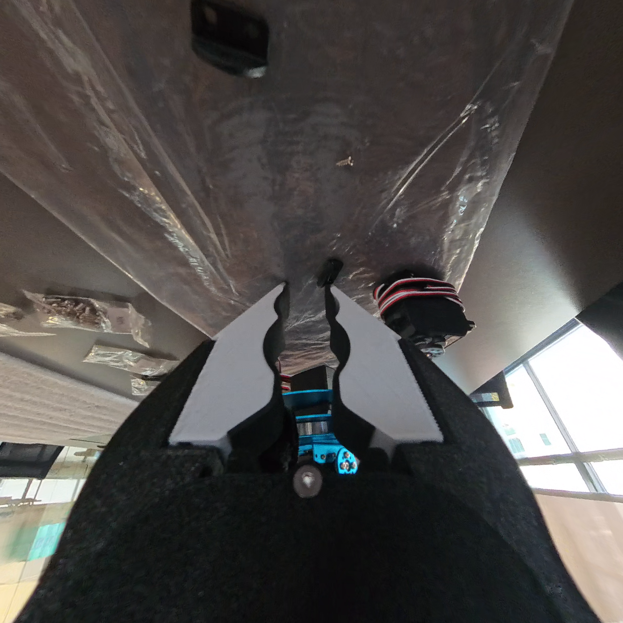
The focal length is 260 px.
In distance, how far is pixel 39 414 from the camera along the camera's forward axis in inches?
12.11

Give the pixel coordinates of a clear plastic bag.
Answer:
(236, 168)

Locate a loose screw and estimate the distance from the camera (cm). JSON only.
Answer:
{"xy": [344, 162], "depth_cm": 9.7}

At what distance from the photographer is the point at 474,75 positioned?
78 millimetres

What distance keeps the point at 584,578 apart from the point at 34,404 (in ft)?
10.911

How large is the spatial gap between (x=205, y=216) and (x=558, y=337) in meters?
2.778

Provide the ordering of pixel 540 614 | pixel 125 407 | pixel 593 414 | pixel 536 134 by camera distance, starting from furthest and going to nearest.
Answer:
pixel 593 414 → pixel 125 407 → pixel 536 134 → pixel 540 614

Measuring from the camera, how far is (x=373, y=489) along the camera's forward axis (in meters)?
0.050

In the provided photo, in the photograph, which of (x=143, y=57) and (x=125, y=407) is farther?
(x=125, y=407)

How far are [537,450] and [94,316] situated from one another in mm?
3565

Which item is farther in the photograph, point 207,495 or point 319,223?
point 319,223

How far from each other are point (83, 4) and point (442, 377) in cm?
13.2

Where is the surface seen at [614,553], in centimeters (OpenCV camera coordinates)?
(193.3, 154.4, 166.6)

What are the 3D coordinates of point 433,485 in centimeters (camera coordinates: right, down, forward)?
(2.4, 3.4, 5.1)

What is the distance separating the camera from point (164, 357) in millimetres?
219

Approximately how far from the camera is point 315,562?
0.042 meters

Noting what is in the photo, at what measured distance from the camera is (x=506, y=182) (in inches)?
4.33

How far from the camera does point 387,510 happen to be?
0.047 metres

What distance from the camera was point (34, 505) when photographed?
3293 millimetres
